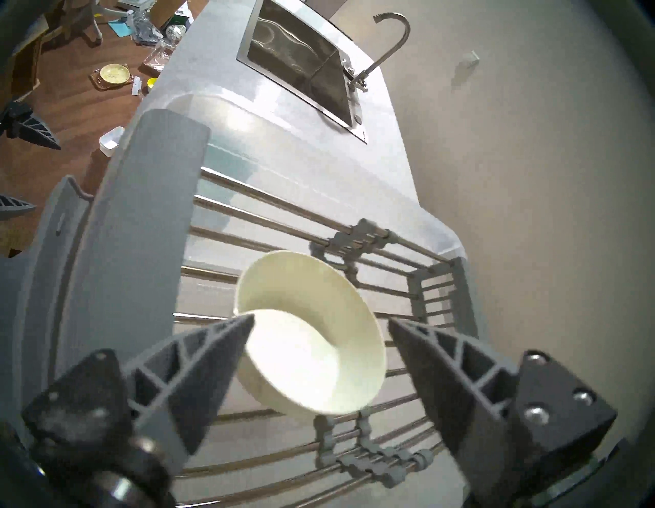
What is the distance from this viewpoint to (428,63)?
1.22 m

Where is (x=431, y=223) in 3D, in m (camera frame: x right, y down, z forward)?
(0.137, -0.034, 0.310)

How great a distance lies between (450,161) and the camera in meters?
1.04

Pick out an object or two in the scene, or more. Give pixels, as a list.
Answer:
- grey drying rack (142,230)
- cream bowl (308,341)
- plate slot gaps (283,226)

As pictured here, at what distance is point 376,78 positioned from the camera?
1.12 metres

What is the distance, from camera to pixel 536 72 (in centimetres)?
76.1

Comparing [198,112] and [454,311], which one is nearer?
[198,112]

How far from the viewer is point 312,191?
22.2 centimetres

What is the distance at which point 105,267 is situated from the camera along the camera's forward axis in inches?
3.45

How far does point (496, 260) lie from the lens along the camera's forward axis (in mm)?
835

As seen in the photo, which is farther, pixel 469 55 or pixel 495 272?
pixel 469 55

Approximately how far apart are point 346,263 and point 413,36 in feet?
5.96

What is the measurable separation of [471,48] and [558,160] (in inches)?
30.06

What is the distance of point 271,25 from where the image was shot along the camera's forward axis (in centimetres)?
66.4

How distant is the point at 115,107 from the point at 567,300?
84.11 inches

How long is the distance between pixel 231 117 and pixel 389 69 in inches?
69.51

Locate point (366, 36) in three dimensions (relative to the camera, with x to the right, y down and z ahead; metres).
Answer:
(0.324, -1.616, 1.665)

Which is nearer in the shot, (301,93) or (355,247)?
(355,247)
